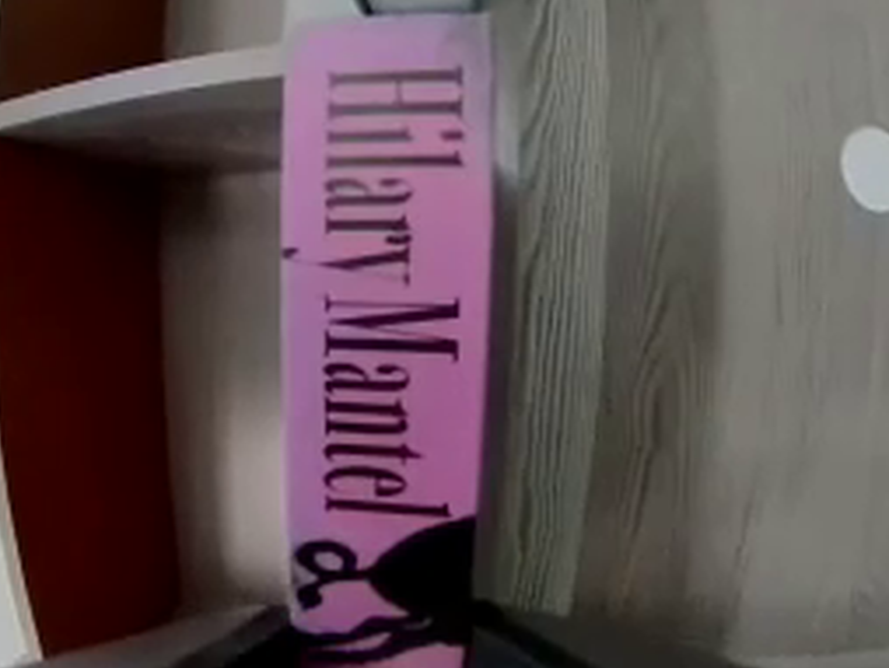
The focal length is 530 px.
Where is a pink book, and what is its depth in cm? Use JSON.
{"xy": [390, 159], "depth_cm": 8.8}
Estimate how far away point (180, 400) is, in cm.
33.1
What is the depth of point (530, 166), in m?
0.251
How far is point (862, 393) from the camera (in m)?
0.240
